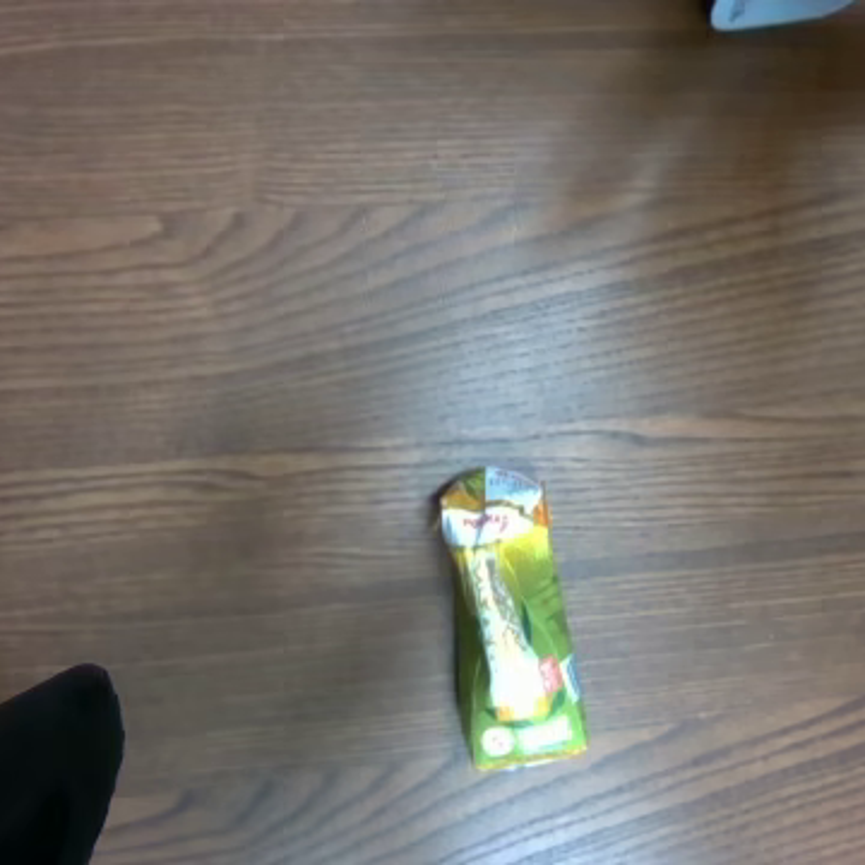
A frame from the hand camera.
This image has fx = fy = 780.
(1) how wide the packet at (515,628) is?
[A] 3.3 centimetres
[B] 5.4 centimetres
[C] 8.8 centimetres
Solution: B
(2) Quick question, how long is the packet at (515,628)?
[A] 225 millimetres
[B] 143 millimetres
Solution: B
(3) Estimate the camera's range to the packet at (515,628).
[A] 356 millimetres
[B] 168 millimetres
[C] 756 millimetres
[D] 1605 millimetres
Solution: A
